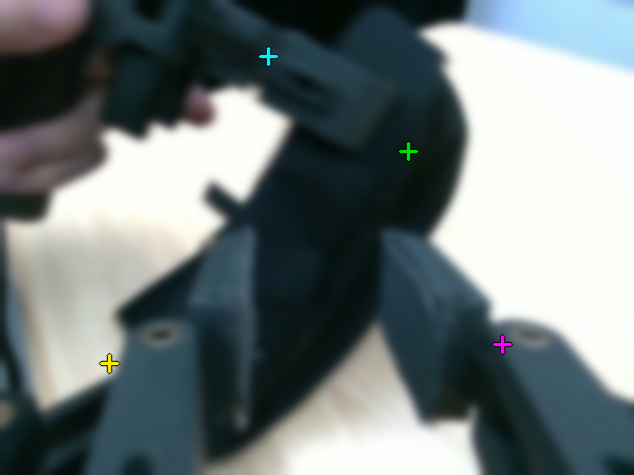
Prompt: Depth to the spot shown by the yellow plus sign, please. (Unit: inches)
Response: 8.8

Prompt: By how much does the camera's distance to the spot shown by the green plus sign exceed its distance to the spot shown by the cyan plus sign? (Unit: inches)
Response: 1.3

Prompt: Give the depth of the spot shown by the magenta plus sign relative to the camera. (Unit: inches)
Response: 2.6

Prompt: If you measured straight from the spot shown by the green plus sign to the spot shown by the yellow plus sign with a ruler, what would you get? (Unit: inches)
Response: 7.4

